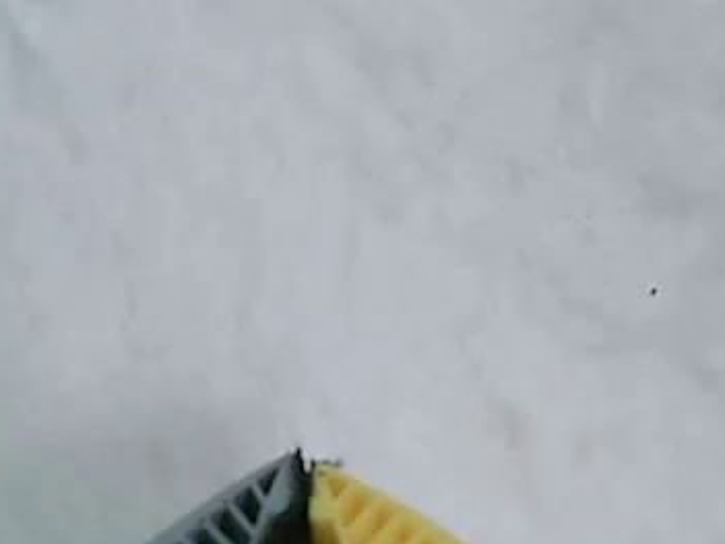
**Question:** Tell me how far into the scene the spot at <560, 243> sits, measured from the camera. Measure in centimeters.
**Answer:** About 14.6 cm.

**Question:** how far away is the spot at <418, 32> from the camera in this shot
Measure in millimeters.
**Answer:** About 155 mm.

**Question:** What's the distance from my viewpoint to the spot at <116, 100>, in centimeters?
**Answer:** About 15.5 cm.

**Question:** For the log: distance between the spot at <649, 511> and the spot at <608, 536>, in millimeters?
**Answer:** About 7 mm.

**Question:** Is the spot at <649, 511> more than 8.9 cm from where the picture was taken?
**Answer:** Yes.

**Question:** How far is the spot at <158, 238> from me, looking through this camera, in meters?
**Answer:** About 0.149 m.

